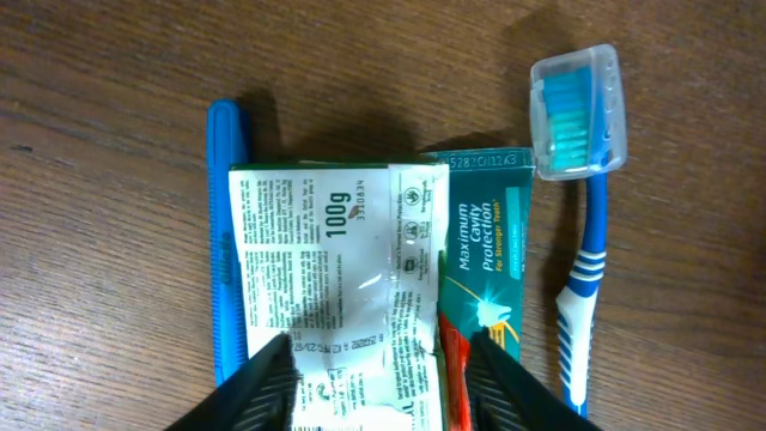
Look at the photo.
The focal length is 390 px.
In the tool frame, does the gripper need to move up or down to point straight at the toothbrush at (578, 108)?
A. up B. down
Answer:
A
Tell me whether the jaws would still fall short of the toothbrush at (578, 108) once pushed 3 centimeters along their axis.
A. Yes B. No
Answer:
A
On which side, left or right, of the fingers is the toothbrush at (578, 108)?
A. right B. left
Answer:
A
